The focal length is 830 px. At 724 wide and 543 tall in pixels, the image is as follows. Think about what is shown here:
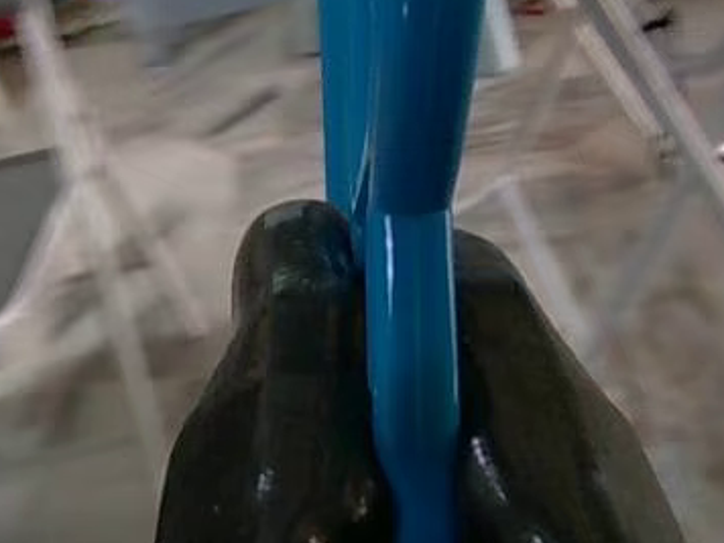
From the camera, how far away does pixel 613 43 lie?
68.4 centimetres

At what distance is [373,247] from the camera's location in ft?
0.21

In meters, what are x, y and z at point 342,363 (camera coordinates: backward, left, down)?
(-0.067, 0.002, 0.007)

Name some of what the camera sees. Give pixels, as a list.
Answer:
- blue hanger (399, 13)

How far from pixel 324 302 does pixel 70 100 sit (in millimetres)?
849

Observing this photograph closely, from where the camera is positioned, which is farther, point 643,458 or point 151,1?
point 151,1

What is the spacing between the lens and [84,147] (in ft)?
2.85

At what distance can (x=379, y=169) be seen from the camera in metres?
0.06

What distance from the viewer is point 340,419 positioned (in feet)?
0.21

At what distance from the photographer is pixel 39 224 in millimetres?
793

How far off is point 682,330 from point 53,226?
2.578 ft

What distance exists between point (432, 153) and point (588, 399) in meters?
0.02

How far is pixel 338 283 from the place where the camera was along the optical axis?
2.93 inches

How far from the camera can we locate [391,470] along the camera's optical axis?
63 millimetres

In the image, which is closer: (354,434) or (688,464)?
(354,434)

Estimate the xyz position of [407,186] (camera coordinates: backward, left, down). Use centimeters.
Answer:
(-6.3, -0.3, -0.7)
